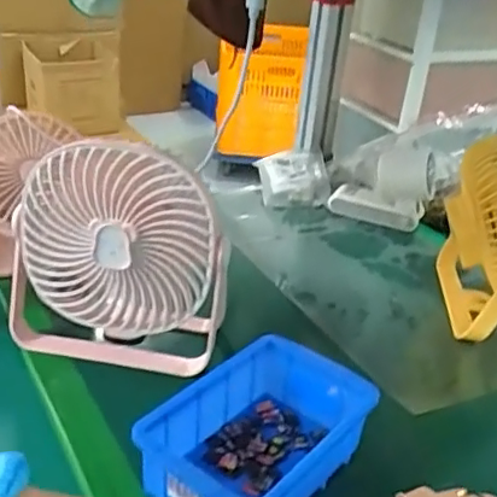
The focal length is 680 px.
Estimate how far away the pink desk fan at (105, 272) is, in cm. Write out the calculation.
Opposite edges: (117, 138), (117, 365)
Actual size: about 17.7 cm
Size in the image = 365 - 138 = 227 px
Distance = focal length * actual size / size in the image = 680 * 17.7 / 227 = 53.0 cm
